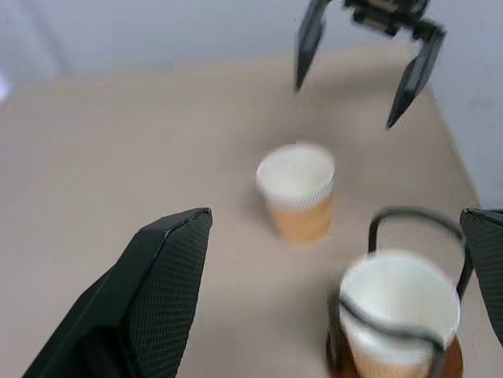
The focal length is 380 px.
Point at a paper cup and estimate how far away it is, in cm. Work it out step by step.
Position in the image: (294, 176)
Edge pixels: (295, 144), (295, 241)
Apparent size = 241 - 144 = 97 px
Actual size ≈ 9.9 cm
Depth = focal length · actual size / apparent size = 380 · 9.9 / 97 = 38.8 cm
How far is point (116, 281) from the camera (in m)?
0.06
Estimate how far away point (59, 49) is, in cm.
81.9
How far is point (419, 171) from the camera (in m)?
0.45
